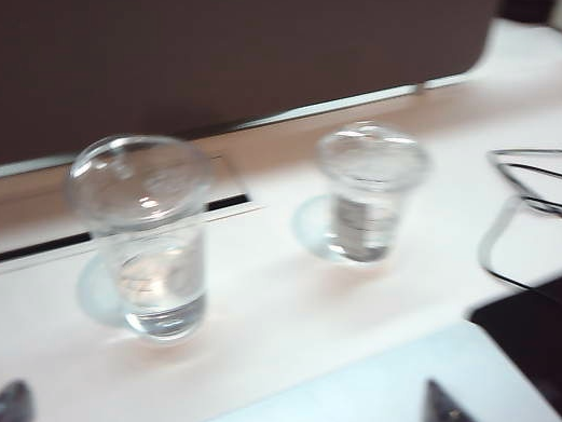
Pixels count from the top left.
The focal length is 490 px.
Do you think point column 381, row 111 or point column 91, row 332 is closer to the camera?
=> Point column 91, row 332, it seems.
Do you think point column 452, row 330 or point column 93, row 174 is closer to the camera?
=> Point column 93, row 174, it seems.
Distance of point column 104, row 393 from the lens? Round it.
=> Maybe 0.36 m.
How far from point column 104, row 393 is point column 452, row 330? Round it.
=> Roughly 0.27 m.
does point column 158, row 325 exceed 0.2 m in distance from the camera
=> Yes.
Need depth of point column 163, row 380 from the camera. Round it.
=> About 0.37 m.
How far is point column 93, row 174 away from point column 158, row 325? Round it.
=> Approximately 0.13 m.
